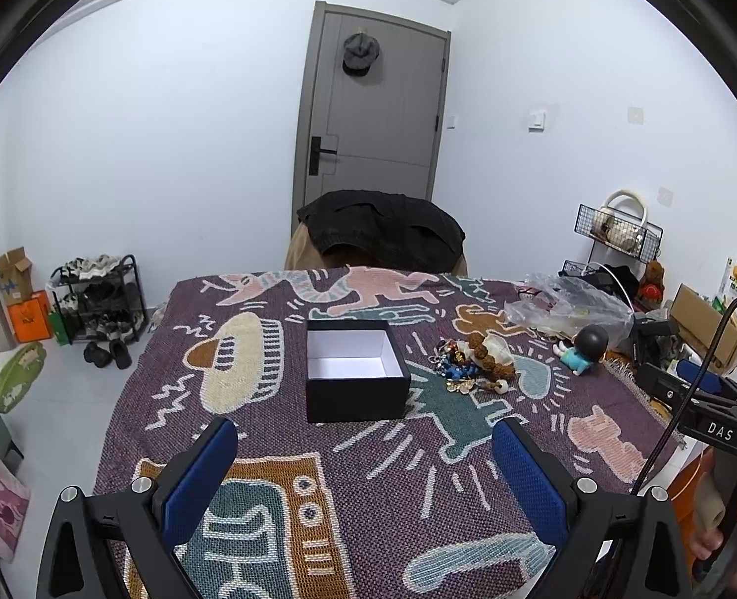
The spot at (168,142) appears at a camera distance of 127 centimeters.
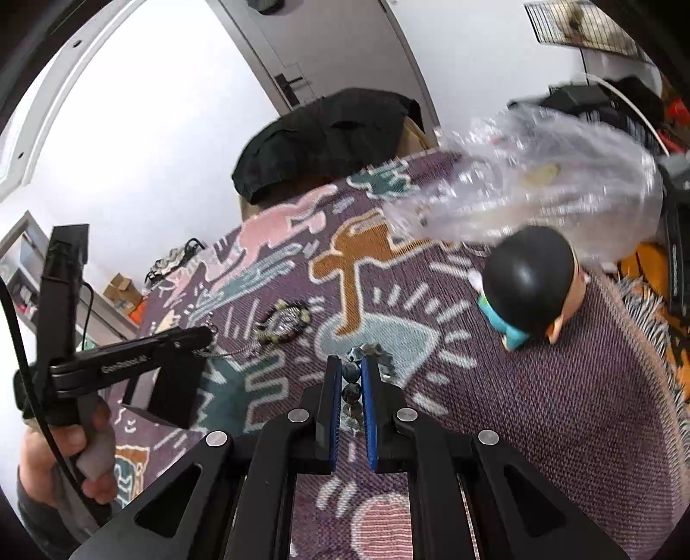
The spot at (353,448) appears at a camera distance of 17 centimeters.
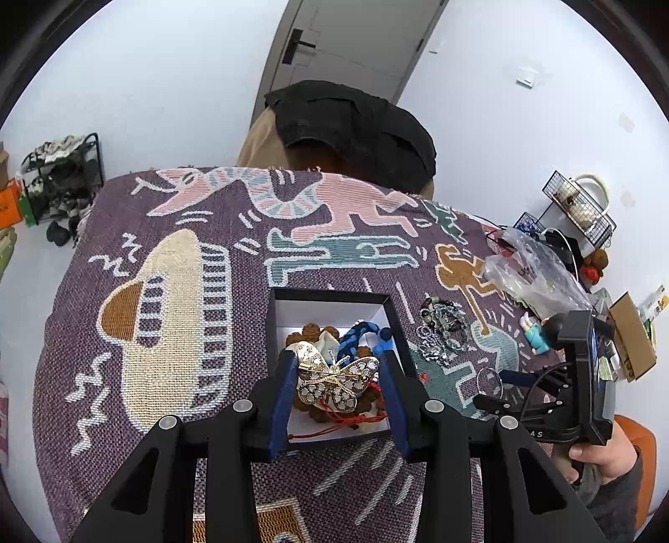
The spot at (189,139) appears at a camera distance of 116 centimeters.
